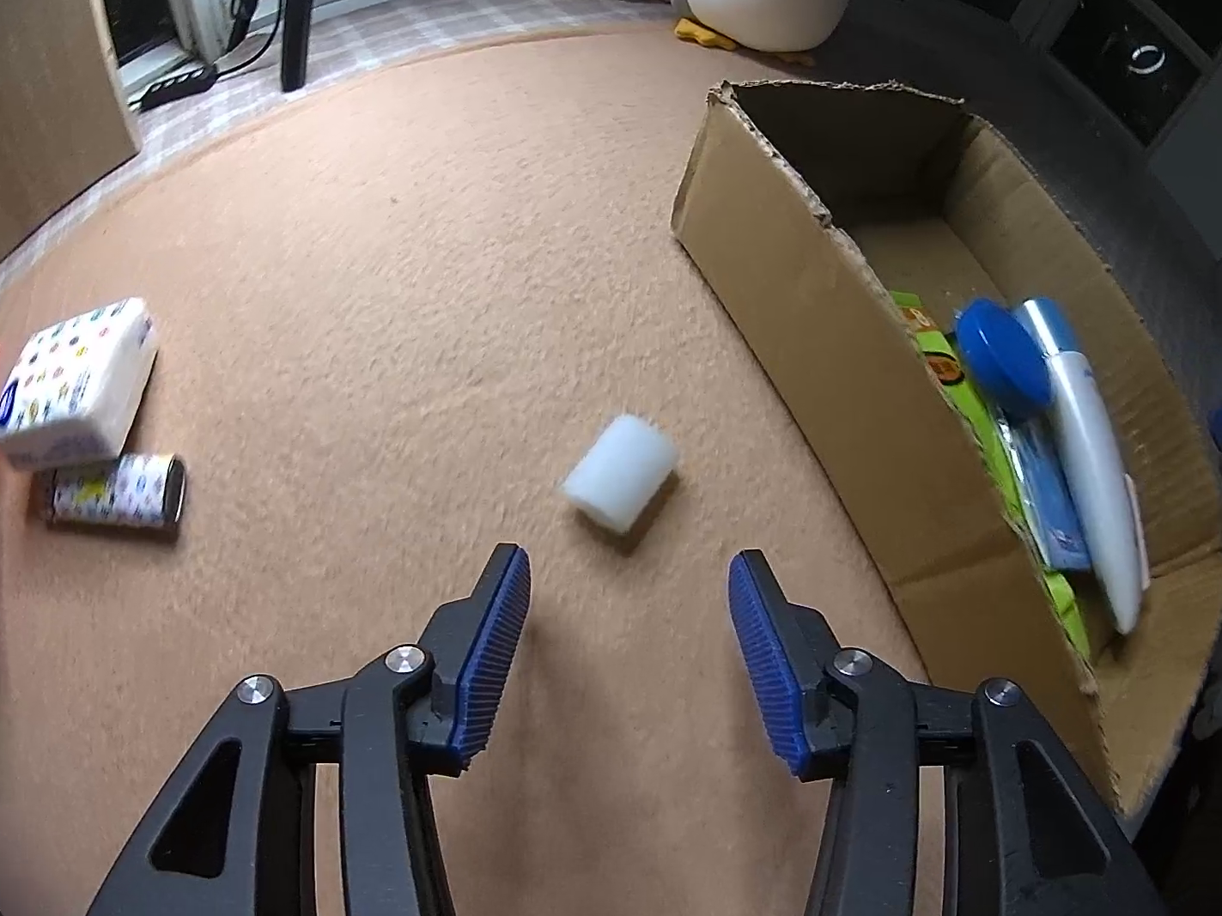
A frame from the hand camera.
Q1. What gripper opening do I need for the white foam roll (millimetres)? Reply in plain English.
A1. Just about 24mm.

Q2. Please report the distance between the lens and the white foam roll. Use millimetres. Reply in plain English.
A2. It's 151mm away.

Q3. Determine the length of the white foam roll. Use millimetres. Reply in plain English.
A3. About 34mm.

